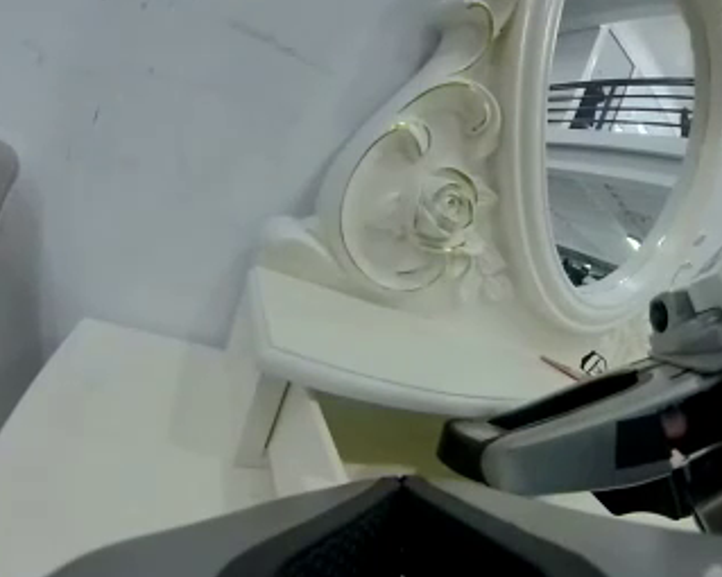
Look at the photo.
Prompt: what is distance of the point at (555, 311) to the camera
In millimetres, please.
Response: 359 millimetres

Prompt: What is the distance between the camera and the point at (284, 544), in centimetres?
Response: 6.1 centimetres

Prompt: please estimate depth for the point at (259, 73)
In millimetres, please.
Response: 241 millimetres

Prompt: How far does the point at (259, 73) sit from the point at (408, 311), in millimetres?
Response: 231 millimetres

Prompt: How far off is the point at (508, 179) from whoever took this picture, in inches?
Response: 11.0 inches

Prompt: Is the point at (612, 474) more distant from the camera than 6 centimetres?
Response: Yes

